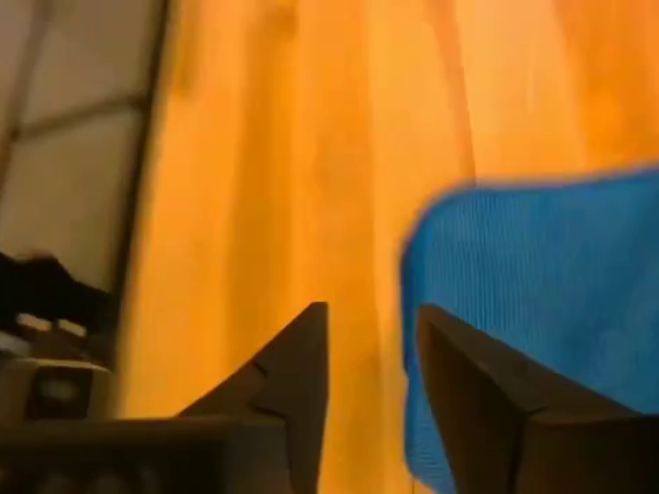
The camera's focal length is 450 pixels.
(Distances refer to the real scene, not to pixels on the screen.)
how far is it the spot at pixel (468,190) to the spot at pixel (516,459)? 14.8 centimeters
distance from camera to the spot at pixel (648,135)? 17.2 centimeters
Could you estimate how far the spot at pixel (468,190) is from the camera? 19.4 centimeters
